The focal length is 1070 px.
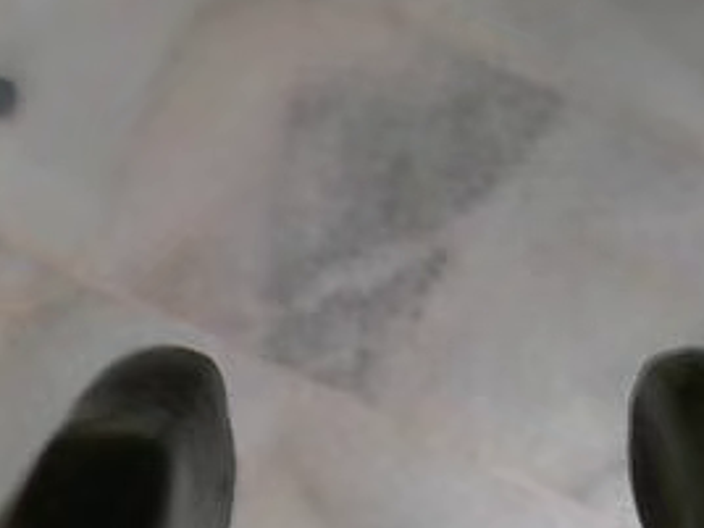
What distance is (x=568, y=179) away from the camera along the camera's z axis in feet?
2.265

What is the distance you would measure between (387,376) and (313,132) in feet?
0.548

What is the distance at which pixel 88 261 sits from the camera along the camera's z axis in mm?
678

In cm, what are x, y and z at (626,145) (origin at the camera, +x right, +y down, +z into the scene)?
(17.3, -7.4, 69.6)

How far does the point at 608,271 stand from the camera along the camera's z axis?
675 mm

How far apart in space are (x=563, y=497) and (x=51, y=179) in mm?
382

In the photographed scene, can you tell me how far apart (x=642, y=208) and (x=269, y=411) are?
0.873 ft

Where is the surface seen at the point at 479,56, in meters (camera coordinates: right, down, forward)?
(0.082, -0.134, 0.713)

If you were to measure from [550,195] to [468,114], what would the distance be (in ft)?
0.245

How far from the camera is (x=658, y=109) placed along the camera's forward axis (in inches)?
27.66

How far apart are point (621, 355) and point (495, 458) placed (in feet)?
0.330

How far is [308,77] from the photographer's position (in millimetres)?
710

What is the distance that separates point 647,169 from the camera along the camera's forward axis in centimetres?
69.2

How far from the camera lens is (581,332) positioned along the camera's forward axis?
0.665 m

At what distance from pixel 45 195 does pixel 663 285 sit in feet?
1.303

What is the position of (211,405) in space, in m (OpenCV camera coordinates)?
(-0.013, 0.013, 0.093)

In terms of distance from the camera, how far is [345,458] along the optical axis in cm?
64.4

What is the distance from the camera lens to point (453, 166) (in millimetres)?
693
